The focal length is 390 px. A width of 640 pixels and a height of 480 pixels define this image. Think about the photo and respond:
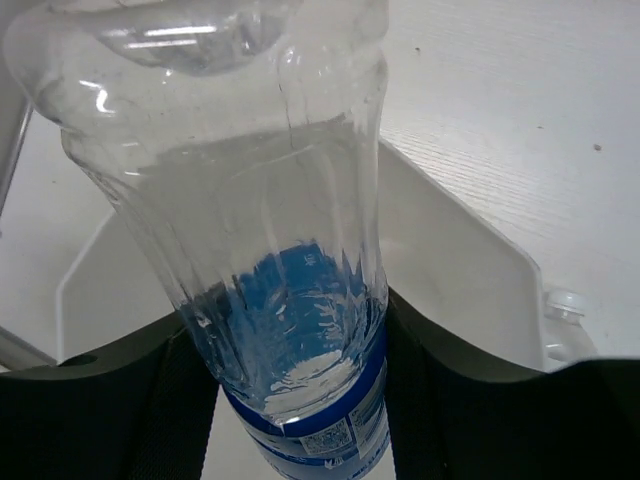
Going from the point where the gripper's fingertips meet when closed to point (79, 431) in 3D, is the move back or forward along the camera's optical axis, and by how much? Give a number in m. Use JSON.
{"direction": "back", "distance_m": 0.092}

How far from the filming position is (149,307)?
212mm

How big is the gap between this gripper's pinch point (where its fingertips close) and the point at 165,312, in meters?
0.109

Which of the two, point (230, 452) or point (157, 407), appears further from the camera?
point (230, 452)

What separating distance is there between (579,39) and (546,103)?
67 millimetres

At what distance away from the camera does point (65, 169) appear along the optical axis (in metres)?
0.552

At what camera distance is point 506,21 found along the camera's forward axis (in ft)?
1.308

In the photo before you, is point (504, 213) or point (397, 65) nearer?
point (504, 213)

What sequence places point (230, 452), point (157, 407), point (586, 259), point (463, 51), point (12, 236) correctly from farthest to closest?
point (12, 236) > point (230, 452) > point (463, 51) > point (586, 259) > point (157, 407)

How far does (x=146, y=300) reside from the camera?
0.210m

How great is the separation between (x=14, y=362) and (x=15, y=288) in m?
0.110

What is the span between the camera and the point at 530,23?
1.288 ft

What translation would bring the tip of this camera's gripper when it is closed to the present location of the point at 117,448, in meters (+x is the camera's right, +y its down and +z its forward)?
(-0.029, 0.018, -0.082)

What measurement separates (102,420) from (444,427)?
5.4 cm

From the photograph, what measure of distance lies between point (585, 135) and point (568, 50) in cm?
8.7

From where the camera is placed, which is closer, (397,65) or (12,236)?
(397,65)

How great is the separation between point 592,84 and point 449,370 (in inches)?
16.95

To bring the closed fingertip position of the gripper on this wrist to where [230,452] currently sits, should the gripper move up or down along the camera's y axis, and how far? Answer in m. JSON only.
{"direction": "down", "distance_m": 0.234}

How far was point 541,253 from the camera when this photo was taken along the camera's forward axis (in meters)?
0.386

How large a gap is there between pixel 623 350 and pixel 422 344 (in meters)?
0.389

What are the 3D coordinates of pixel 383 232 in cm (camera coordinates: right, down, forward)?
(6.9, -1.5, 42.6)

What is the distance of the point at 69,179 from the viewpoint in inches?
21.65

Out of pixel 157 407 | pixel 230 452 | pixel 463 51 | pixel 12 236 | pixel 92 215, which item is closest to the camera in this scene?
pixel 157 407

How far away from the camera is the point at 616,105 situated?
1.217 ft

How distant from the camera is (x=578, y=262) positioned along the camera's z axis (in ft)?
1.236

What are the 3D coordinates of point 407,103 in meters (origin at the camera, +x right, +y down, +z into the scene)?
(0.095, -0.155, 0.425)

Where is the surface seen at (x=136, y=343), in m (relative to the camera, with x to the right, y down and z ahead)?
(-0.042, 0.022, 0.089)
